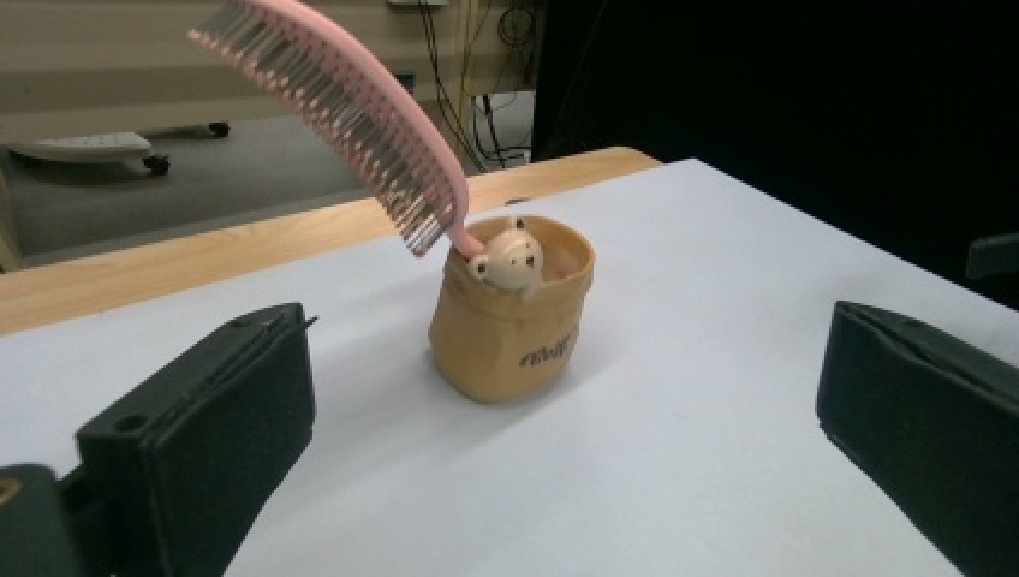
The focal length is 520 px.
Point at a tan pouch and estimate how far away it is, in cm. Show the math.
Location: (501, 335)
Opposite edges: (441, 292), (579, 325)
Apparent size = sqrt((579 - 441)**2 + (325 - 292)**2) = 142 px
Actual size ~ 7.5 cm
Distance from the camera = focal length * actual size / apparent size = 520 * 7.5 / 142 = 27.5 cm
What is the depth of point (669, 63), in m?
1.489
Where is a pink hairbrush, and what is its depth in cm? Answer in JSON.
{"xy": [282, 42], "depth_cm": 17.4}
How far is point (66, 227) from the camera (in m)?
1.338
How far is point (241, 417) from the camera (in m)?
0.068
